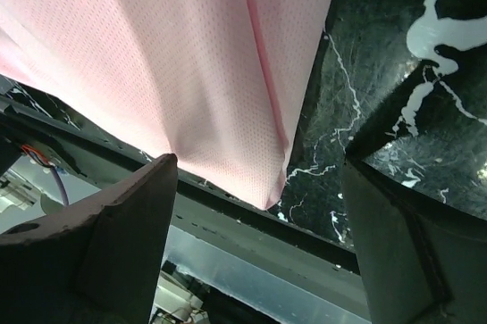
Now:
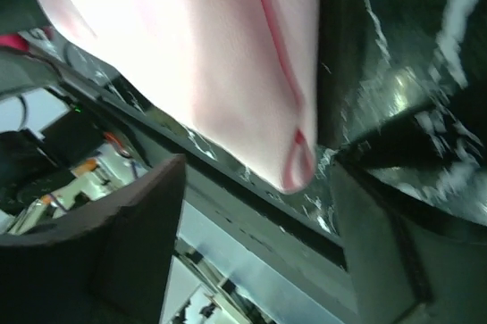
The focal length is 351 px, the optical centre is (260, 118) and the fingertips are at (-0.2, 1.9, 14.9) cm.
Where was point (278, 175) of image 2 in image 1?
[261, 198]
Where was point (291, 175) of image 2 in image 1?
[271, 196]
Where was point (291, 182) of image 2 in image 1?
[271, 201]
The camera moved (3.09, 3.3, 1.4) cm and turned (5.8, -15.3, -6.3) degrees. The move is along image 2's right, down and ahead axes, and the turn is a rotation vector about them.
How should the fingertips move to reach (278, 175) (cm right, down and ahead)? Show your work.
In image 1: (261, 198)
Lens distortion: small
Corrected for the turn = (261, 198) rotated by (-5.8, 15.3, 6.3) degrees = (347, 245)
Parallax in y = 245 - 175 = 70 px
Pixels from centre = 245 - 118 = 127 px
Depth = (focal length · move down - pixels from centre · move ahead) / parallax = (351 · 3.3 - 127 · 1.4) / 70 = (1158.3 - 177.8) / 70 = 980.5 / 70 = 14.0 cm
Right of the camera = (x - centre x) · depth / focal length = (278 - 260) · 14.0 / 351 = 0.7 cm
Down from the camera = (y - centre y) · depth / focal length = (175 - 118) · 14.0 / 351 = 2.3 cm
From the fingertips = (right, down, depth) - fingertips = (0.7, 2.3, 14.0) - (-0.2, 1.9, 14.9) = (0.9, 0.4, -0.9) cm
If I closed now, would that point be between the fingertips? yes
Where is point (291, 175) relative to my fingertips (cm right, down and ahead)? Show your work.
In image 1: (271, 196)
Lens distortion: small
Corrected for the turn = (271, 196) rotated by (-5.8, 15.3, 6.3) degrees = (358, 245)
Parallax in y = 245 - 175 = 70 px
Pixels from centre = 245 - 118 = 127 px
Depth = (focal length · move down - pixels from centre · move ahead) / parallax = (351 · 3.3 - 127 · 1.4) / 70 = (1158.3 - 177.8) / 70 = 980.5 / 70 = 14.0 cm
Right of the camera = (x - centre x) · depth / focal length = (291 - 260) · 14.0 / 351 = 1.2 cm
Down from the camera = (y - centre y) · depth / focal length = (175 - 118) · 14.0 / 351 = 2.3 cm
From the fingertips = (right, down, depth) - fingertips = (1.2, 2.3, 14.0) - (-0.2, 1.9, 14.9) = (1.4, 0.4, -0.9) cm
If I closed now, would that point be between the fingertips? yes
